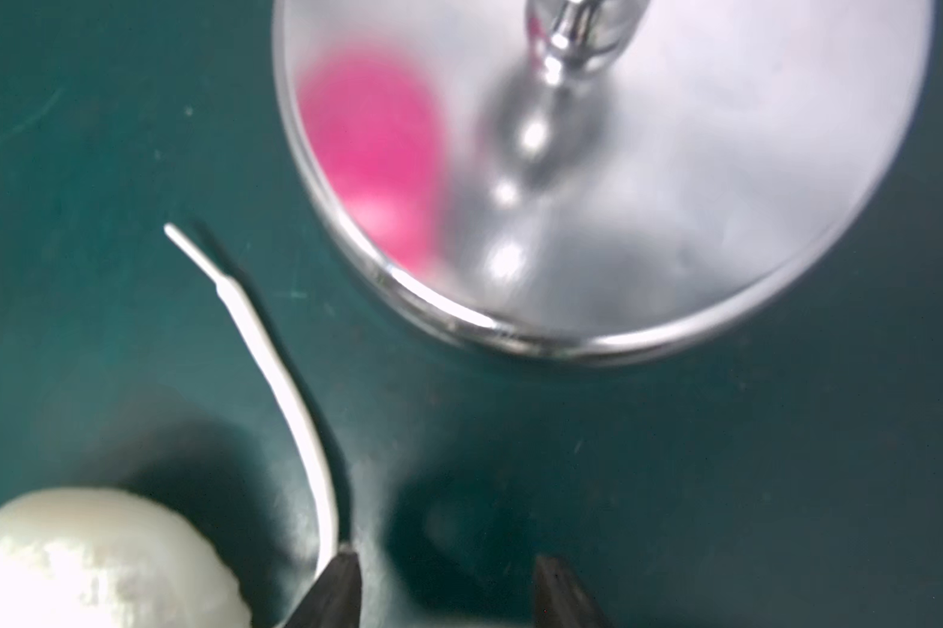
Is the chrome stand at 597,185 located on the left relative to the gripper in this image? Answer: no
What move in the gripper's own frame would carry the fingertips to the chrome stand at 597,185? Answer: 37 mm right / 78 mm up / 39 mm forward
